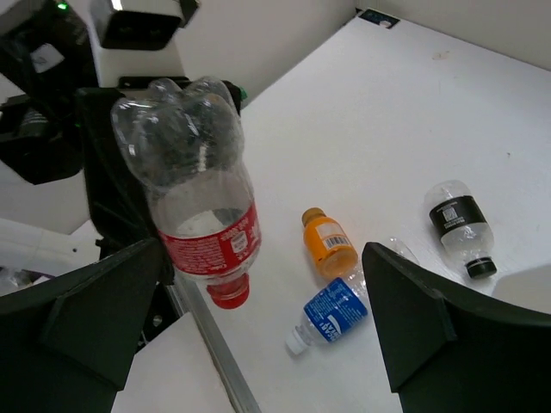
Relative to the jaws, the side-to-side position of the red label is 3 centimeters to the left.
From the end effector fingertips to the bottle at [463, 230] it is 38 centimeters.
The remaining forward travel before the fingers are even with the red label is 2 centimeters.
